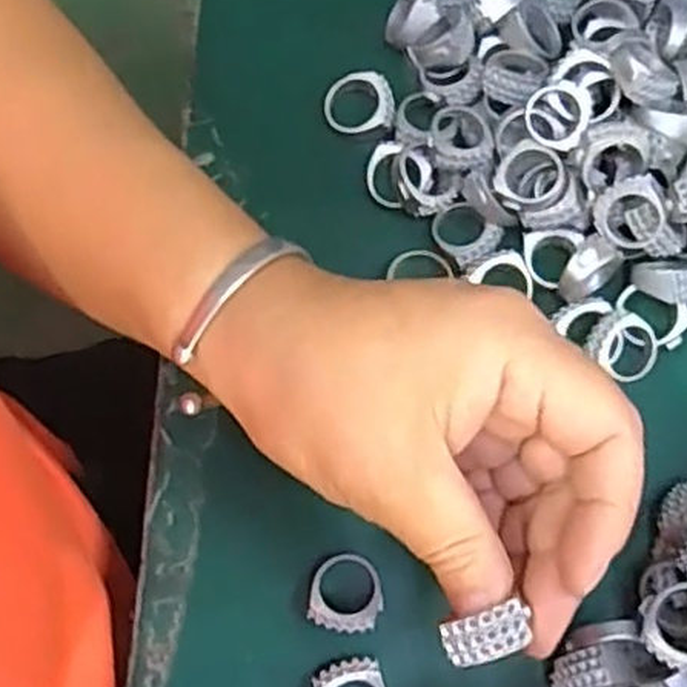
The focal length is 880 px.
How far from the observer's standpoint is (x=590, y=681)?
25.6cm

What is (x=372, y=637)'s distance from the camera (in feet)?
0.93

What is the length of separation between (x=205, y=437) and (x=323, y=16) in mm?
167

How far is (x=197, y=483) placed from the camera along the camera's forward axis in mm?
294

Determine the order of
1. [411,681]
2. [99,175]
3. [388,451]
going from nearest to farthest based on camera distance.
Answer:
1. [388,451]
2. [99,175]
3. [411,681]

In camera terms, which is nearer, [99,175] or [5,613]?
[5,613]

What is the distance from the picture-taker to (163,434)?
29.9cm

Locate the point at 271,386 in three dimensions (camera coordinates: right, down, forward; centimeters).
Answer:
(-1.7, 1.0, 21.3)

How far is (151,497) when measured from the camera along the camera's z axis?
29.5 centimetres

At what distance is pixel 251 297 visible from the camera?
0.22m

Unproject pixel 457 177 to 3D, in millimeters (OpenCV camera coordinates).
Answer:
(40, -58, 304)

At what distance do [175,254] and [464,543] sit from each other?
0.341 feet

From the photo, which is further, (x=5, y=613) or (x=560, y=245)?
(x=560, y=245)

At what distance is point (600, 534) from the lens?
207mm

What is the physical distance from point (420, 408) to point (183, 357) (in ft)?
0.21

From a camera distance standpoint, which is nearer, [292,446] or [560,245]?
[292,446]

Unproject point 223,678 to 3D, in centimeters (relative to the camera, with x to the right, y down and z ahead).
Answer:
(-3.7, 10.5, 28.0)

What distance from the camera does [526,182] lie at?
30.1 cm

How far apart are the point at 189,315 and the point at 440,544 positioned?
0.278ft

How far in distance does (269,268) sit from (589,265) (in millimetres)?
115

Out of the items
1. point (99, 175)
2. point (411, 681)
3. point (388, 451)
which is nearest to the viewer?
point (388, 451)

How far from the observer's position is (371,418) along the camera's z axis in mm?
207
